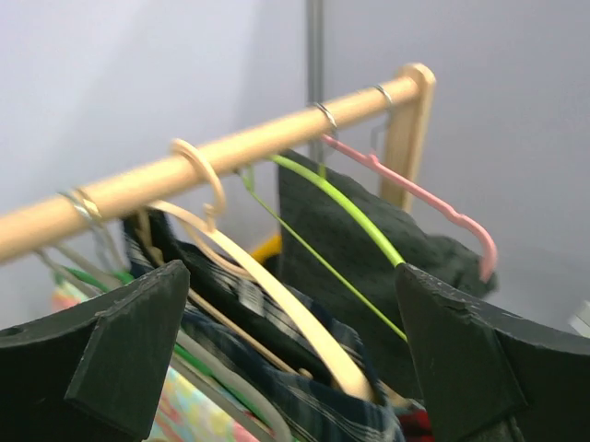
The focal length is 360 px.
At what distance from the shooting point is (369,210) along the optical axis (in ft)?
1.463

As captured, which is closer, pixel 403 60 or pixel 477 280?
pixel 477 280

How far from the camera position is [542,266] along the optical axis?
70.0 cm

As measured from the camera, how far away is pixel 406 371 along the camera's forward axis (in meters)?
0.468

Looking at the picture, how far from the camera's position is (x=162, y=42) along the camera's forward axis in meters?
0.562

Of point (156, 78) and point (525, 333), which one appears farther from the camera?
point (156, 78)

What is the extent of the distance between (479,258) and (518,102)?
0.380 m

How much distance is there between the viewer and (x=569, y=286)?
687 millimetres

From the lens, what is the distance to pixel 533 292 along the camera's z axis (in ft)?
2.438

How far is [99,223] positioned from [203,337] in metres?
0.157

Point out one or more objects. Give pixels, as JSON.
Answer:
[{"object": "wooden hanger", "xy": [291, 310]}, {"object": "green hanger", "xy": [355, 216]}]

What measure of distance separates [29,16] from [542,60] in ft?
2.341

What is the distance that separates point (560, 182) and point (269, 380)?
596 mm

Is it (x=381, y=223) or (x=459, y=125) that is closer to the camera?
(x=381, y=223)

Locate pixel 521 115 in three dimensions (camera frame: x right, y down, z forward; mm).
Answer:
(382, -185, 604)

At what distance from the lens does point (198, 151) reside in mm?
276

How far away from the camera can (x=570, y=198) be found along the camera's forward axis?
2.005ft

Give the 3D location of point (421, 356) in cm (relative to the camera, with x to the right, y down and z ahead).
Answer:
(4.2, 4.4, 12.0)
